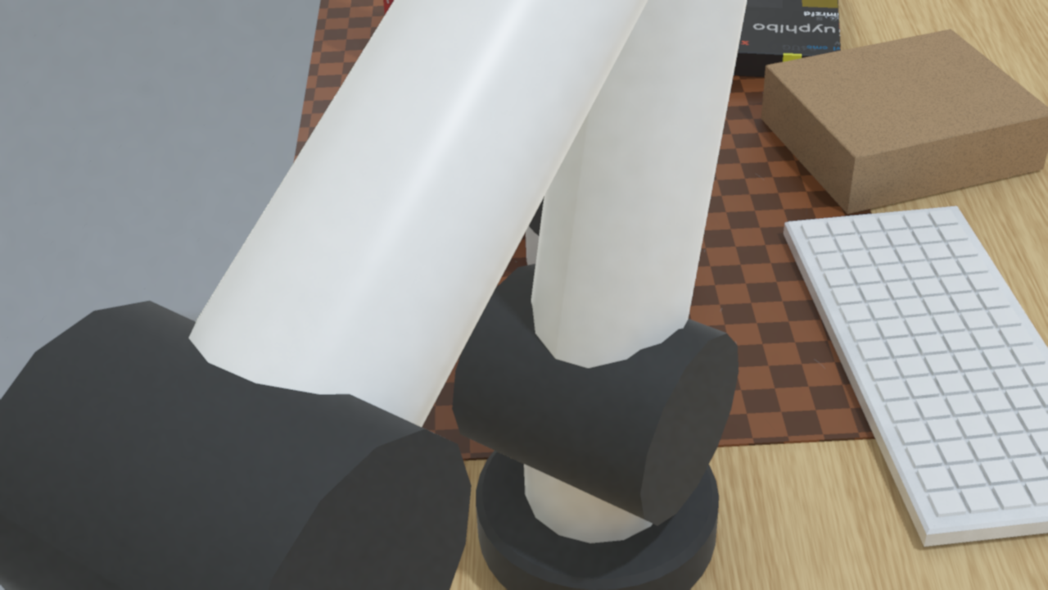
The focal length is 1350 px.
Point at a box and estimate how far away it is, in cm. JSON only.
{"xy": [904, 120], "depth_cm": 101.7}
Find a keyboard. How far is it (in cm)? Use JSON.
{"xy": [937, 366], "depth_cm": 85.2}
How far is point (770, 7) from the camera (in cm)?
122.4
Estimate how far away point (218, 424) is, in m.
0.38
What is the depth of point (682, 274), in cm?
65.0
